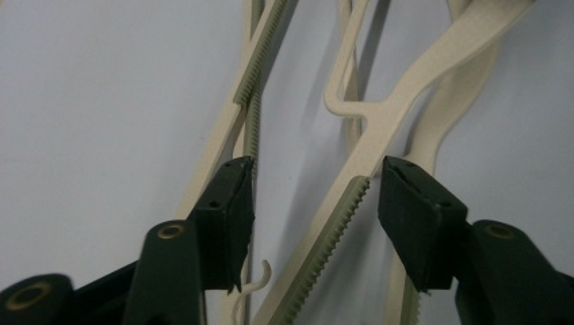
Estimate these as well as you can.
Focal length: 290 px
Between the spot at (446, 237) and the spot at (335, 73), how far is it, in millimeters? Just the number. 78
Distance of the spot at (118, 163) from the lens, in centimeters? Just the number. 17.7
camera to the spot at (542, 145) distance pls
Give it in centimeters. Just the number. 11.2
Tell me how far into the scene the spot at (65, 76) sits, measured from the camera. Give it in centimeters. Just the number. 22.0
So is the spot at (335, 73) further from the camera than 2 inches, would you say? yes
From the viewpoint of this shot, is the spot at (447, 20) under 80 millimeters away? no
